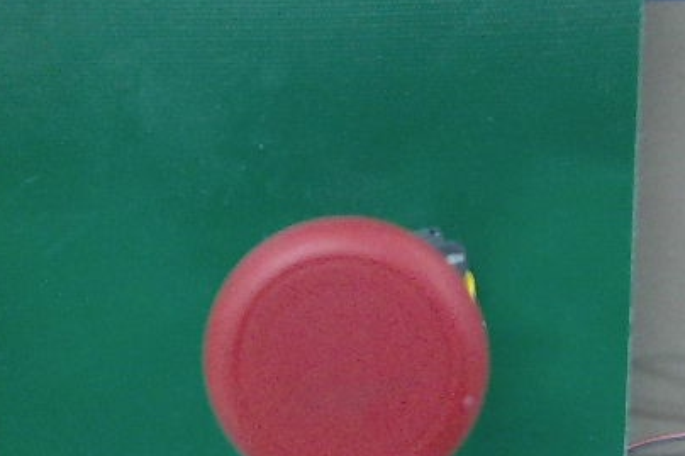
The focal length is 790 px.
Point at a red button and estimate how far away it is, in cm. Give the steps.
Position in the image: (346, 338)
Edges: (204, 357), (487, 357)
Size in the image = 487 - 204 = 283 px
Physical size ~ 5.0 cm
Depth = focal length * physical size / size in the image = 790 * 5.0 / 283 = 14.0 cm
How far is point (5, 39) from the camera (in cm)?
16.7
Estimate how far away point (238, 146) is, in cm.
17.0
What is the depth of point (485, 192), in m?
0.169
